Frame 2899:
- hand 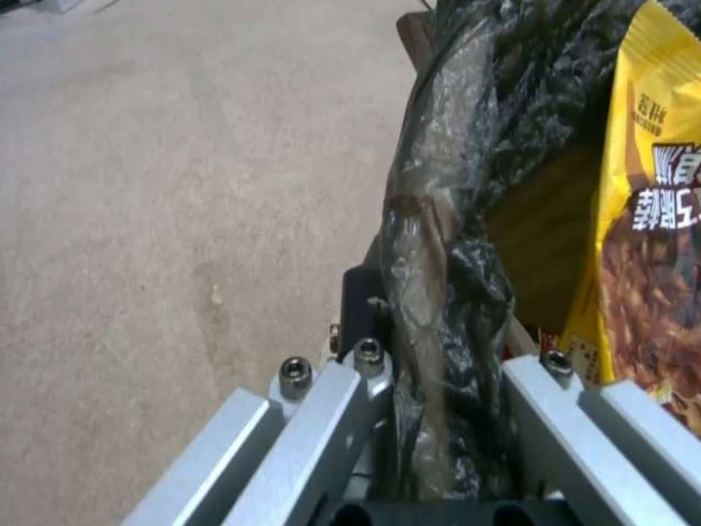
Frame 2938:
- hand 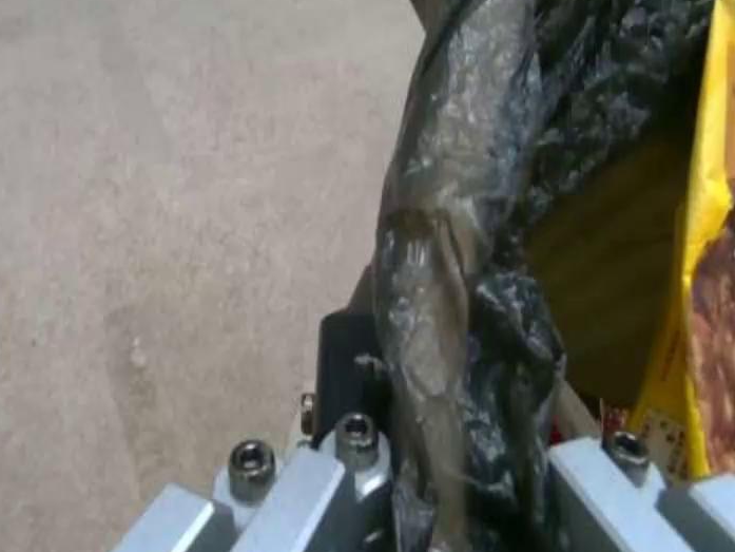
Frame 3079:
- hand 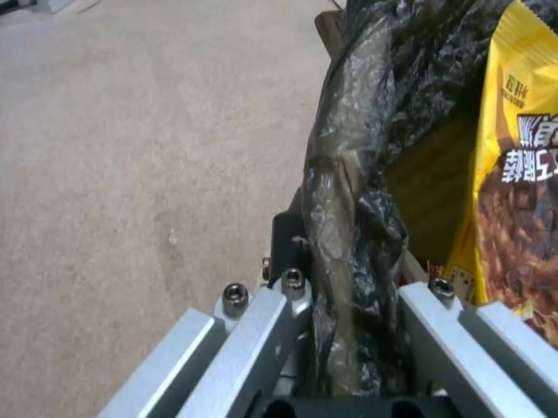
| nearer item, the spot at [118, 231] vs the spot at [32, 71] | The spot at [118, 231] |
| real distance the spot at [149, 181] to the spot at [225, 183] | 0.152 m |
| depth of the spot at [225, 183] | 0.582 m |
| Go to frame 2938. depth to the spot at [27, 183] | 0.615 m |
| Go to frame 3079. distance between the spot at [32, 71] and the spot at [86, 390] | 0.767 m |
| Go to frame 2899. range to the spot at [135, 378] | 0.426 m |
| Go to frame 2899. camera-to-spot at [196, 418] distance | 0.401 m |
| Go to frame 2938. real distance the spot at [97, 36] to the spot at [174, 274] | 0.489 m |
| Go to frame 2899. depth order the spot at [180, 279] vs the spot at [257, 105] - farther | The spot at [257, 105] |
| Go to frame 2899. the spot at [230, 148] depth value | 0.702 m |
